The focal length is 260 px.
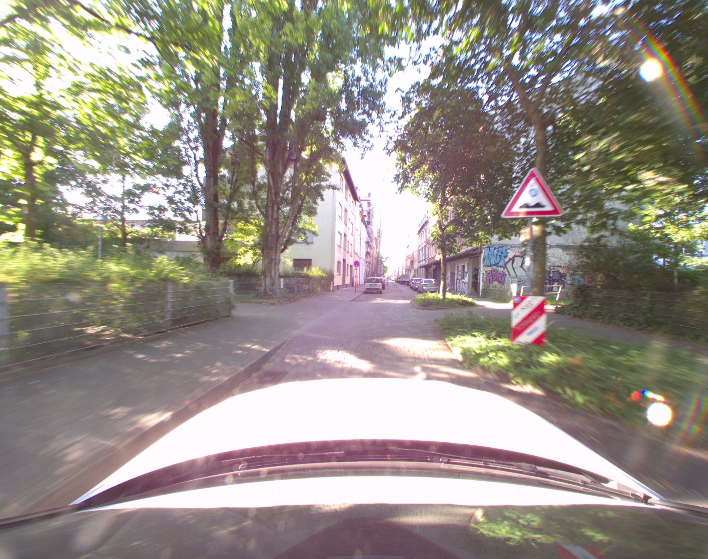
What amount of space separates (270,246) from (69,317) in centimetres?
958

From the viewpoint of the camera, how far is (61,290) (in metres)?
4.12

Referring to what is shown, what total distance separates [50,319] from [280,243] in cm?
1006

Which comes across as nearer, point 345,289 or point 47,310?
point 47,310

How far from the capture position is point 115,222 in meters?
15.8

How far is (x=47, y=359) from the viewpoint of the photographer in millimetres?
3682

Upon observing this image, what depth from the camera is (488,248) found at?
20.3 metres

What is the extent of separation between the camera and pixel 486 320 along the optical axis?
20.1ft

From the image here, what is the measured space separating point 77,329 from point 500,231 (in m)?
9.70

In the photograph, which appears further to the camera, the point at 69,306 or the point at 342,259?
the point at 342,259

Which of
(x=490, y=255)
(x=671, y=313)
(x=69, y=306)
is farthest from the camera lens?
(x=490, y=255)

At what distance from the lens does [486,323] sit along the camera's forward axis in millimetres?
6048

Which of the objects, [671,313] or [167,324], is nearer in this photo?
[167,324]

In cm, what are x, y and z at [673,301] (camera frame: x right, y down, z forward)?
(863, 63, 727)

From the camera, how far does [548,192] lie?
4.09 m

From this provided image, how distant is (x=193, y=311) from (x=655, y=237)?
25.4 meters

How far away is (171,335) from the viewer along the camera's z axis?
5651mm

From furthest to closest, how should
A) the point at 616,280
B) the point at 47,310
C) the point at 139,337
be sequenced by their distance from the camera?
the point at 616,280, the point at 139,337, the point at 47,310

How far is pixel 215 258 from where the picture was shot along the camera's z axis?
14375 mm

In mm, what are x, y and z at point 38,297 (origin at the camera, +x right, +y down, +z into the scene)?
(-4759, 282, 3937)

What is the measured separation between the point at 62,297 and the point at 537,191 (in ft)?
23.9

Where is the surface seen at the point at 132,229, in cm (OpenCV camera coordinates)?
(-1553, -328, 1818)

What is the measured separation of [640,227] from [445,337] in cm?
2021
